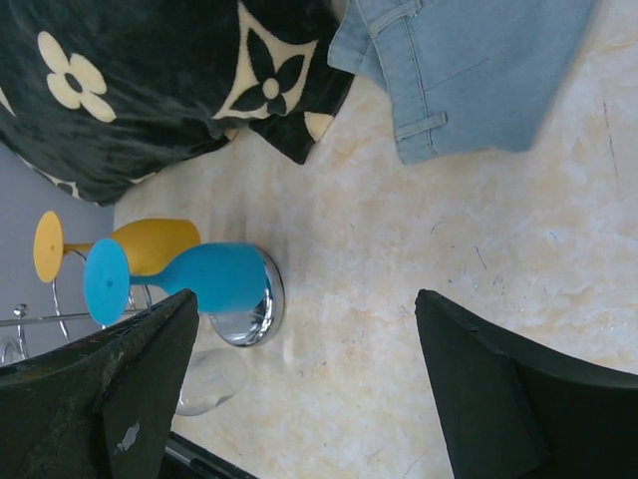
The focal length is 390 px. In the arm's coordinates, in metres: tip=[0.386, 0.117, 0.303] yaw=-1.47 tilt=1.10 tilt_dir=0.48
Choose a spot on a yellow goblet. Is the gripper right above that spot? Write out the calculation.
Yellow goblet: at (152, 241)
Going straight down, the gripper lands at: (483, 288)
Gap right in the picture ~ -0.344 m
Gap up in the picture ~ 0.053 m
Picture right, in the arm's axes = (cos(yaw), sin(yaw)) = (cos(-1.47), sin(-1.47)) = (0.101, -0.995)
Picture up, in the arm's axes = (-sin(yaw), cos(yaw)) = (0.995, 0.101)
Move = gap right * picture right + gap up * picture up = -0.344 * (0.101, -0.995) + 0.053 * (0.995, 0.101) = (0.018, 0.348) m
Target = tip + move = (0.386, 0.117) + (0.018, 0.348) = (0.404, 0.465) m
Distance to move = sqrt(0.018**2 + 0.348**2) = 0.348 m
Lined up (within 0.02 m)? 0.348 >= 0.02, so no
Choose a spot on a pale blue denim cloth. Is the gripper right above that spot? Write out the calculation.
Pale blue denim cloth: at (471, 72)
Going straight down, the gripper lands at: (483, 288)
Gap right in the picture ~ 0.006 m, ignoring height (the point only appears left of the landing spot because of the viewpoint)
Gap up in the picture ~ 0.204 m
Picture right, in the arm's axes = (cos(yaw), sin(yaw)) = (cos(-1.47), sin(-1.47)) = (0.101, -0.995)
Picture up, in the arm's axes = (-sin(yaw), cos(yaw)) = (0.995, 0.101)
Move = gap right * picture right + gap up * picture up = 0.006 * (0.101, -0.995) + 0.204 * (0.995, 0.101) = (0.204, 0.015) m
Target = tip + move = (0.386, 0.117) + (0.204, 0.015) = (0.590, 0.132) m
Distance to move = sqrt(0.204**2 + 0.015**2) = 0.205 m
Lined up (within 0.02 m)? 0.205 >= 0.02, so no
